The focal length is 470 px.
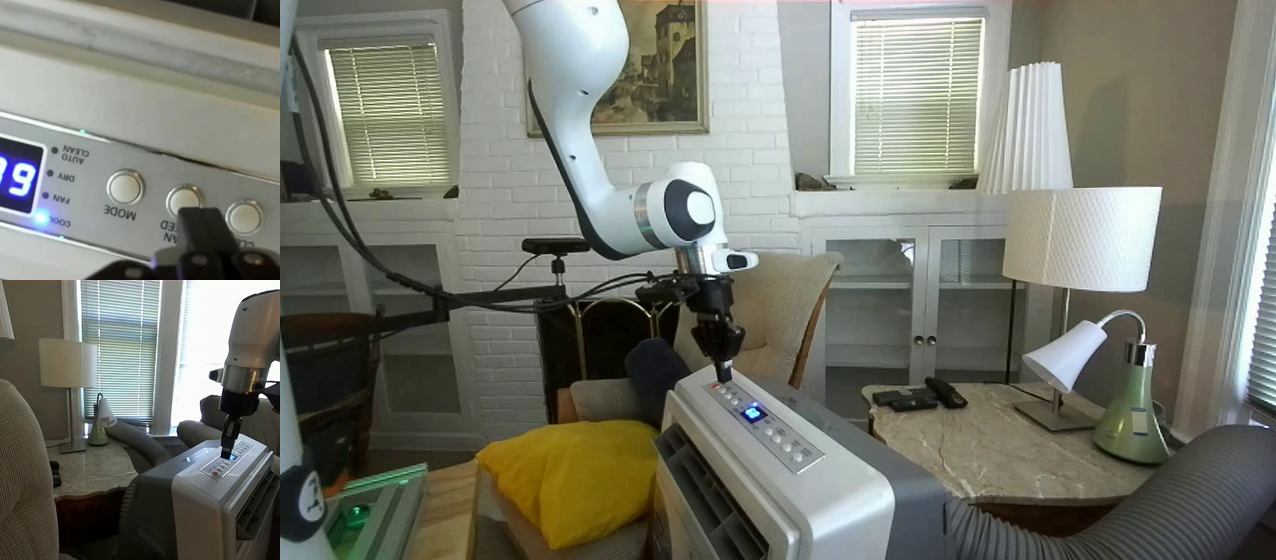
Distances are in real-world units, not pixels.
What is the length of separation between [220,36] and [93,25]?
0.172 feet

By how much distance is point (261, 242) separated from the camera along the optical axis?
7.86 inches

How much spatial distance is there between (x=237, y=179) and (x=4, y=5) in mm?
122

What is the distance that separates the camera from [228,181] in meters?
0.20

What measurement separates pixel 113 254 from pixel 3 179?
58 mm

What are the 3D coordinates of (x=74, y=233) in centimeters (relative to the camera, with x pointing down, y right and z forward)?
(4.1, -2.8, 20.2)

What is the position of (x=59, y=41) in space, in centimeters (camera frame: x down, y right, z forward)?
(-4.2, -3.5, 20.6)

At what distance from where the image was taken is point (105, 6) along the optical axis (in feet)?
0.66

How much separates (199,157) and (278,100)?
4.1 centimetres

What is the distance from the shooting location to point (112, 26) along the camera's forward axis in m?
0.20

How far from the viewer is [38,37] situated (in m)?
0.21

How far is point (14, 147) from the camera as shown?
198 mm

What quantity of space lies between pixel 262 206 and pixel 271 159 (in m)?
0.02

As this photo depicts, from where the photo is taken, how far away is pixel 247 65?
0.20m

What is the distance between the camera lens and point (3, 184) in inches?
7.88

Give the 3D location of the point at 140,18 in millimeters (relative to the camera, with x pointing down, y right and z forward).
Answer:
(-50, 0, 199)

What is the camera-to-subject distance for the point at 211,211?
0.535ft

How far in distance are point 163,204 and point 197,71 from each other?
0.06 metres
